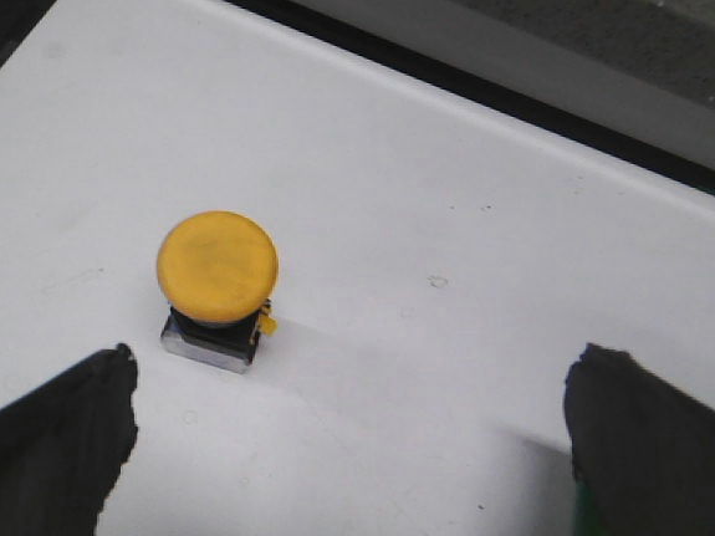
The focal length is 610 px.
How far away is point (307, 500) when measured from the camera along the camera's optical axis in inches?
9.47

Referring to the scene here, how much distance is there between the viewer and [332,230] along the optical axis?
29.3cm

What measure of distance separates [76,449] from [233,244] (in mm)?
120

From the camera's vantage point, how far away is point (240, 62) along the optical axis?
324 millimetres

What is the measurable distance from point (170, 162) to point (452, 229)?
0.463 ft

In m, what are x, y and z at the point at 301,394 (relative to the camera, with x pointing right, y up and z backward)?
(-0.023, -0.053, -0.257)

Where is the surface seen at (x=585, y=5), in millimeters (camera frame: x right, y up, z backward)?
(103, 118, -274)

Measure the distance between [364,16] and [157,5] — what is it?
112 millimetres

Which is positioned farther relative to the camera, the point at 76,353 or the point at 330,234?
the point at 330,234

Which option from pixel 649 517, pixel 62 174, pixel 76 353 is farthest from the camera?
pixel 62 174

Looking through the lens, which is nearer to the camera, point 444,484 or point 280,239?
point 444,484

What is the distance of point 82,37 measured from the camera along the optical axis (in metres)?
0.31

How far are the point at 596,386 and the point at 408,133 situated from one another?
249mm

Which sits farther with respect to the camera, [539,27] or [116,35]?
[116,35]

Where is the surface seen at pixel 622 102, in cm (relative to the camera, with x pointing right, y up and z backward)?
(14.0, 8.8, -32.3)

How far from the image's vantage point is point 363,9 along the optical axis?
32.7 cm

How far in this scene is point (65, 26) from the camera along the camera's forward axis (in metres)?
0.31

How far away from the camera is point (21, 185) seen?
0.27 m

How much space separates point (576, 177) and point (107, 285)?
0.25m

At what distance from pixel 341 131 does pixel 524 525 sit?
0.20 meters

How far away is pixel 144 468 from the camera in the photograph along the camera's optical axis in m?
0.23

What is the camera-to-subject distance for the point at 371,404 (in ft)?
0.86

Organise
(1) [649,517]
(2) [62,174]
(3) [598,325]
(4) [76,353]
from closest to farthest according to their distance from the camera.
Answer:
1. (1) [649,517]
2. (4) [76,353]
3. (2) [62,174]
4. (3) [598,325]
